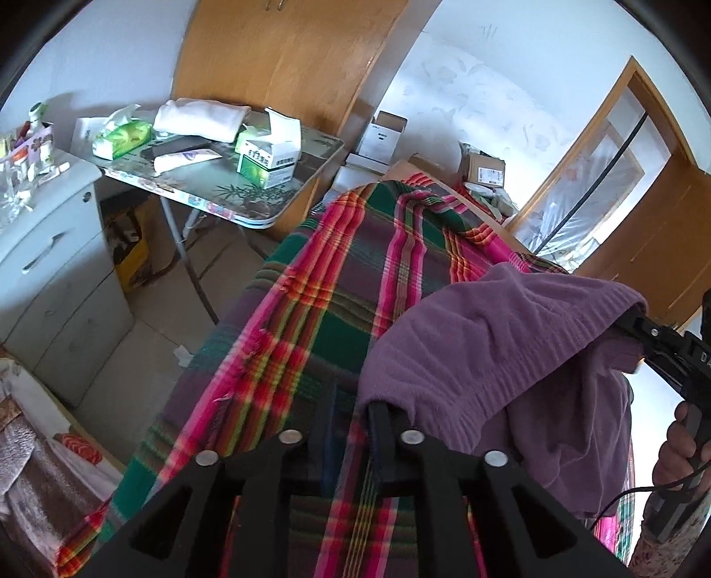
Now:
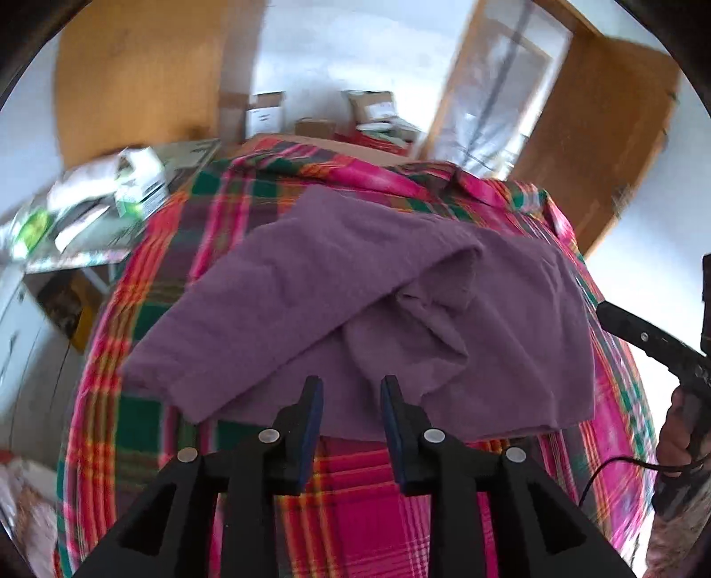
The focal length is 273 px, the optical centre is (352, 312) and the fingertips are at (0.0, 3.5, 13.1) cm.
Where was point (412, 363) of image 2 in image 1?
[550, 448]
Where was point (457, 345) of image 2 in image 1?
[589, 430]
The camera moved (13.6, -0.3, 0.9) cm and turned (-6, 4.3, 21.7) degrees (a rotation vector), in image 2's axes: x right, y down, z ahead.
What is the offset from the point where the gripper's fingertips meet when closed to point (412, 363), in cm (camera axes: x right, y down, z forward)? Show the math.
Match in image 1: (550, 448)
Lens distortion: too large to triangulate
Depth: about 17.4 cm
Right of the camera: about 3.9 cm
Down from the camera: about 3.4 cm
Offset = (right, down, depth) - fingertips = (3.9, 3.4, 17.4) - (0.0, 3.5, 13.1) = (3.9, -0.1, 4.3) cm
Between the fingers? no
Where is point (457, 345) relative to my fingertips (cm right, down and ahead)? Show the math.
Match in image 1: (589, 430)
Lens distortion: too large to triangulate
Depth: about 17.9 cm
Right of the camera: about 7.3 cm
Down from the camera: about 2.3 cm
Offset = (right, down, depth) - fingertips = (7.3, 2.3, 17.9) - (0.0, 3.5, 13.1) = (7.3, -1.2, 4.8) cm
Between the fingers? no
